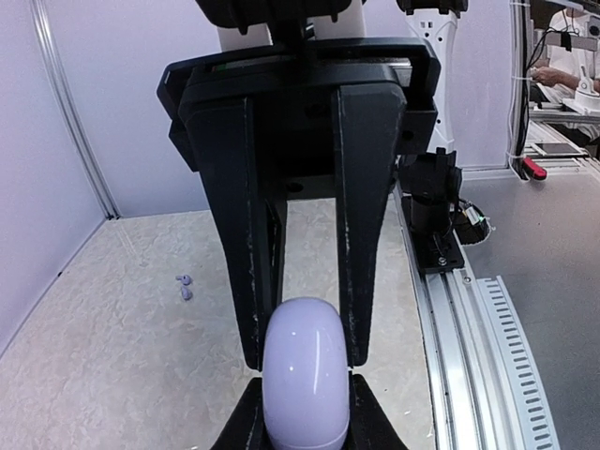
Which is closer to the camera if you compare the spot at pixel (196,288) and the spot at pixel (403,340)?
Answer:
the spot at pixel (403,340)
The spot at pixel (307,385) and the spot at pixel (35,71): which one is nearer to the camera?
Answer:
the spot at pixel (307,385)
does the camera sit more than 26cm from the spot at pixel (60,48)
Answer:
yes
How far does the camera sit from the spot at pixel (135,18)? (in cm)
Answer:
around 54.2cm
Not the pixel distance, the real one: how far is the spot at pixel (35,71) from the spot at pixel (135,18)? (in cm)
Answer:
around 28.7cm
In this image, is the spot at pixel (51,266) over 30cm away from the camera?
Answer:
yes
